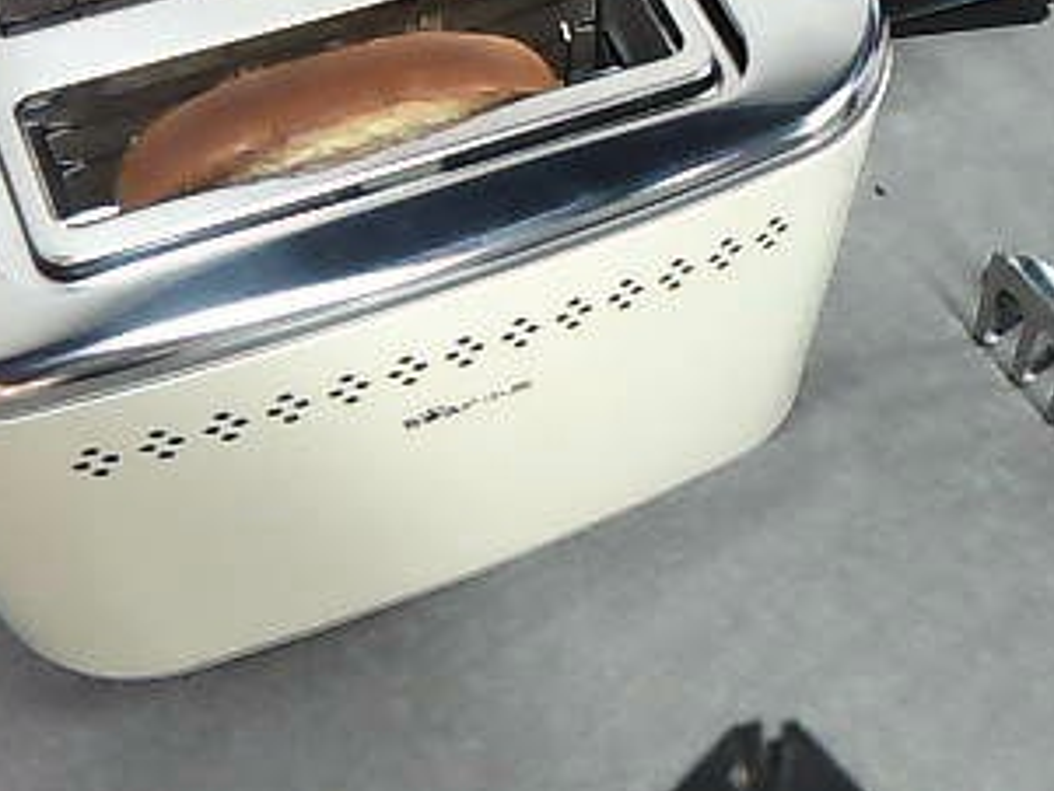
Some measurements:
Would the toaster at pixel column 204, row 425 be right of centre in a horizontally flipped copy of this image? yes
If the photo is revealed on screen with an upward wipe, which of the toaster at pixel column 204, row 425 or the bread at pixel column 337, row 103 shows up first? the toaster
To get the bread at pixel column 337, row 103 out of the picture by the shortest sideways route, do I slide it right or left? left
